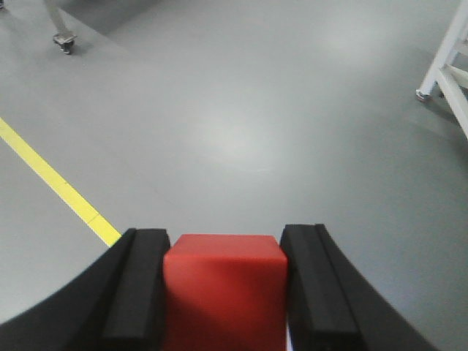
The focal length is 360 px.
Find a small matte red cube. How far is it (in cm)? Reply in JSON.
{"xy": [224, 281], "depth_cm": 10.4}
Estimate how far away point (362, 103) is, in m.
1.547
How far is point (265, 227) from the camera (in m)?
1.233
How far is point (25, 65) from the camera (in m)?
1.757
